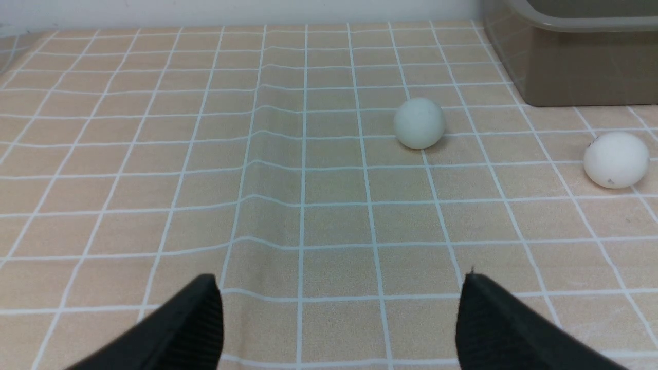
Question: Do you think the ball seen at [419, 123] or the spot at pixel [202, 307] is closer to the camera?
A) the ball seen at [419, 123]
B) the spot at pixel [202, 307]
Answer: B

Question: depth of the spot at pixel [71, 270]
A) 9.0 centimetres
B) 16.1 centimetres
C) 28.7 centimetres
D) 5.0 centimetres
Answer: C

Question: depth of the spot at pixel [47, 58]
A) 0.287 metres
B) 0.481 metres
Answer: B

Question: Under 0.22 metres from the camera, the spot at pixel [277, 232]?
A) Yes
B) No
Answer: B

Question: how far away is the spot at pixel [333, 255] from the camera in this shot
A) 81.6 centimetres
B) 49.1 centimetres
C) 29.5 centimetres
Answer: C

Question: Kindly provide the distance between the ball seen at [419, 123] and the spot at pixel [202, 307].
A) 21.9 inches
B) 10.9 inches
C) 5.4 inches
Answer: B

